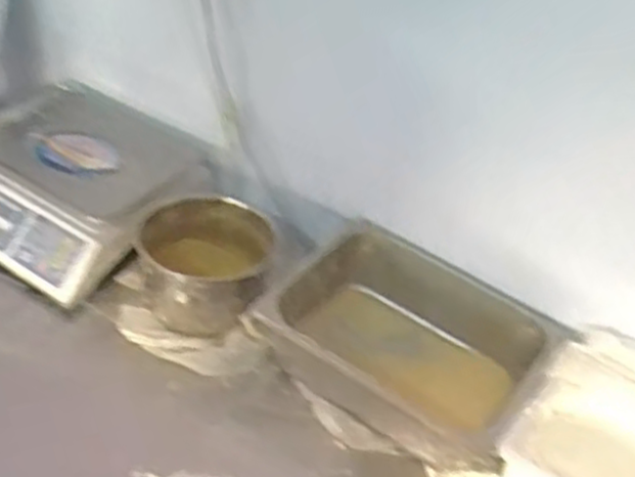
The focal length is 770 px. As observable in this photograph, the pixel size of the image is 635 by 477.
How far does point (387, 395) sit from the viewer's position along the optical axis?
0.952m

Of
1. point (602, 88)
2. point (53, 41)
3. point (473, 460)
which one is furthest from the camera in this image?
point (53, 41)

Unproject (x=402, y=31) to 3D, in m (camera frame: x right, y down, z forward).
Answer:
(0.127, -0.320, 1.302)

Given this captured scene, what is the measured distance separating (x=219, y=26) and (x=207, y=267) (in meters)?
0.419

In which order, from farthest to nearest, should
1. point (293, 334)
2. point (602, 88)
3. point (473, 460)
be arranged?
point (602, 88), point (293, 334), point (473, 460)

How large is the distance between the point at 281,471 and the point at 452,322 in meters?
0.378

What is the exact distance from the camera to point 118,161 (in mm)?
1101

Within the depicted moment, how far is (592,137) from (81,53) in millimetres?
801

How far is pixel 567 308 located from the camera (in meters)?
1.148

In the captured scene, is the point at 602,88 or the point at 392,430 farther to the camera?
the point at 602,88

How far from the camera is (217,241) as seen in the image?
1.092 metres

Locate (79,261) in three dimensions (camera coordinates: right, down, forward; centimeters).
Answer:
(-33.5, 3.2, 105.9)

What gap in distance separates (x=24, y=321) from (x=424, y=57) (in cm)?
76.9

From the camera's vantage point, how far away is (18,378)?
1.049 metres

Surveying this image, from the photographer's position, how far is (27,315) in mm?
1069

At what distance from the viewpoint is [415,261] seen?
1.144 metres

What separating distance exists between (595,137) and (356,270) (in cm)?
35.5

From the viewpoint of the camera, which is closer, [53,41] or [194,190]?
[194,190]

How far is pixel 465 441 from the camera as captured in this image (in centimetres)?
92.0

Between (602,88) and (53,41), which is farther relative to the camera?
(53,41)

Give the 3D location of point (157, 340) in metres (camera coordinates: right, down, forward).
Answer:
(-0.222, 0.141, 1.050)

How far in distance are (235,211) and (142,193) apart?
0.135 m

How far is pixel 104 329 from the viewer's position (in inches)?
41.54
